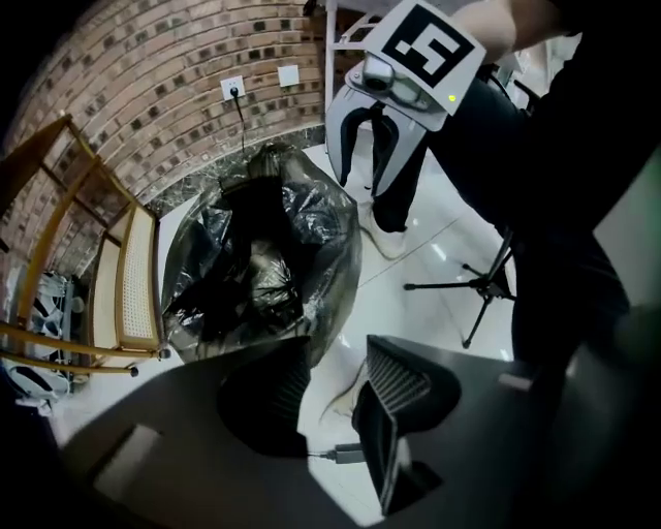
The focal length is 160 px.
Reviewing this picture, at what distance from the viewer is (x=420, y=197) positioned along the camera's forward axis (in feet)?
2.004

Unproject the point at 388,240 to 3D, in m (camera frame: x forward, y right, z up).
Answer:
(0.457, 0.165, 0.066)

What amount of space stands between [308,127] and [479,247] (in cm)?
100.7

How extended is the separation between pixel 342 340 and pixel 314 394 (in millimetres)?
159

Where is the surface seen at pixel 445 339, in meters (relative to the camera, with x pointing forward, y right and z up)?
(0.390, 0.340, -0.238)

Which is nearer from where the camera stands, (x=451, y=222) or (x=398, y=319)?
(x=398, y=319)

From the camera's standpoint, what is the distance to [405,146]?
13.1cm

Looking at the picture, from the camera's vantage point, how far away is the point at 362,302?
0.438 metres

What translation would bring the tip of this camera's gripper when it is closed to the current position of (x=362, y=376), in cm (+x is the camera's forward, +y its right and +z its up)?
(22.6, 6.1, -23.4)

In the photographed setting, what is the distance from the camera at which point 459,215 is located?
0.579 m

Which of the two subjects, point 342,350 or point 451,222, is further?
point 451,222

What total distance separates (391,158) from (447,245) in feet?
1.721

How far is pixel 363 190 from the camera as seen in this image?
624 millimetres

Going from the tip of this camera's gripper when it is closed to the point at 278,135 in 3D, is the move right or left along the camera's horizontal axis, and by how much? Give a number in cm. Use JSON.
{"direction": "left", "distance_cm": 29.1}

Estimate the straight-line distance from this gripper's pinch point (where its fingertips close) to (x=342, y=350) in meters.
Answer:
0.325

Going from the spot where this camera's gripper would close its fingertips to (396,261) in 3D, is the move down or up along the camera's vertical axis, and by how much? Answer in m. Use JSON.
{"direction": "up", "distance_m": 0.053}

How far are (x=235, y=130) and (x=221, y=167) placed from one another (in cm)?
19.4

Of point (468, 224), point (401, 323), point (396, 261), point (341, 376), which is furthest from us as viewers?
point (468, 224)

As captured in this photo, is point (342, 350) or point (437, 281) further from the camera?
point (437, 281)

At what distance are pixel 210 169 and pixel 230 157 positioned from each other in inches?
4.64

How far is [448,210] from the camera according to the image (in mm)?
588

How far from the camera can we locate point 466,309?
0.424m

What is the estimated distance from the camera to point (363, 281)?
1.522 ft

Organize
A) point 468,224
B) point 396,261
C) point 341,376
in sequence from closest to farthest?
1. point 341,376
2. point 396,261
3. point 468,224

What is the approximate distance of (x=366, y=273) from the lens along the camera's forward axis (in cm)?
47.5

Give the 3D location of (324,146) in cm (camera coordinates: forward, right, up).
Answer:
(78.8, -5.6, 67.5)

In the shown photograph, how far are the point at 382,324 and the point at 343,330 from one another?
0.112m
